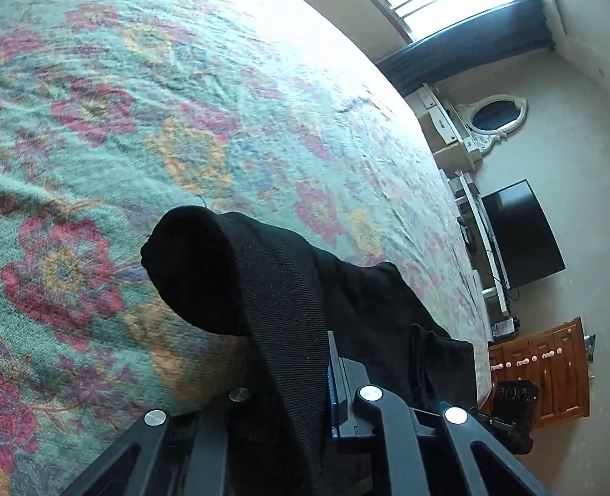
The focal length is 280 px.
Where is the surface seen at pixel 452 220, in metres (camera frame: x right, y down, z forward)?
(0.637, -0.131, 1.082)

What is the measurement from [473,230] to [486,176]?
0.766m

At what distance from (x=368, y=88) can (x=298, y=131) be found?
26.50 inches

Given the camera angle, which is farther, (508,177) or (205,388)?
(508,177)

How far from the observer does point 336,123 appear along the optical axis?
1.571ft

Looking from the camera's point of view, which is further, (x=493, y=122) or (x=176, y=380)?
(x=493, y=122)

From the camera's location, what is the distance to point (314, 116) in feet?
1.371

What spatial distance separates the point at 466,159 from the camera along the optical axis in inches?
94.93

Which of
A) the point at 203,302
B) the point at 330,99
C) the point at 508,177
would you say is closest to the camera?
the point at 203,302

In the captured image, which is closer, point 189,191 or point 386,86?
point 189,191

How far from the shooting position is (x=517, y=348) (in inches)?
53.51

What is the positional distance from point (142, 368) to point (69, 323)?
0.050 metres

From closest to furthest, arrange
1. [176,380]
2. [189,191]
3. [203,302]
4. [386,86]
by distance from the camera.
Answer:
1. [203,302]
2. [176,380]
3. [189,191]
4. [386,86]

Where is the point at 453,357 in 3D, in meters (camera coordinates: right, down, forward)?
(0.240, 0.171, 0.377)

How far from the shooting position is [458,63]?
8.199ft

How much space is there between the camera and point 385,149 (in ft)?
2.171

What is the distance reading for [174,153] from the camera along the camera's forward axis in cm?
20.0

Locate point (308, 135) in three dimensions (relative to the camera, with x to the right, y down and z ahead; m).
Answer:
(0.005, -0.162, 0.376)

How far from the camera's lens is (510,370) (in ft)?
4.353

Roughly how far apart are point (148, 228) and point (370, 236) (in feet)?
0.983

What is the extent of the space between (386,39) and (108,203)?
3598 millimetres

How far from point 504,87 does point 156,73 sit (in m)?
3.908

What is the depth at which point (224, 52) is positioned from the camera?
1.012 ft
